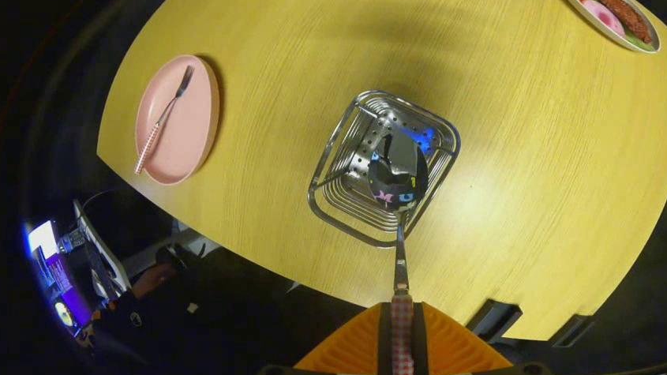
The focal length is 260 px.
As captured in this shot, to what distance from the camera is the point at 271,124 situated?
0.287m

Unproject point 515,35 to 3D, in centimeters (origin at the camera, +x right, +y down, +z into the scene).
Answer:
(17.0, -19.2, 17.5)

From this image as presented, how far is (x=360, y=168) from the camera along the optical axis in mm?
258

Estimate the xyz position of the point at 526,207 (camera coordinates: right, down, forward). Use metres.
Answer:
(0.193, 0.021, 0.209)

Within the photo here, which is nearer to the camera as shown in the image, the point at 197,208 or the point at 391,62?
the point at 391,62

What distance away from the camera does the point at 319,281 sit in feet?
1.001

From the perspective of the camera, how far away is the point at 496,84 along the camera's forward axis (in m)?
0.196

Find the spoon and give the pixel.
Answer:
(399, 176)

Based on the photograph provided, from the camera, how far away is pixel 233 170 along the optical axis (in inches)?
12.55

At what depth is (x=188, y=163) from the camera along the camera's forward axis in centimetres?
33.5

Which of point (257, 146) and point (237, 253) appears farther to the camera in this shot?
point (237, 253)

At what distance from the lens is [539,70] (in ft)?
0.574

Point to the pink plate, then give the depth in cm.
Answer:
[197,125], 32.1 cm

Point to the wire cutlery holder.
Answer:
[335, 172]

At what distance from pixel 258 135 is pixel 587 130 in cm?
37.1

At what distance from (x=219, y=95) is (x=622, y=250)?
59.7cm

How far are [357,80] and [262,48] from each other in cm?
14.6

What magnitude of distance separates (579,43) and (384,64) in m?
0.235

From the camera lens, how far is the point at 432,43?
0.211 m
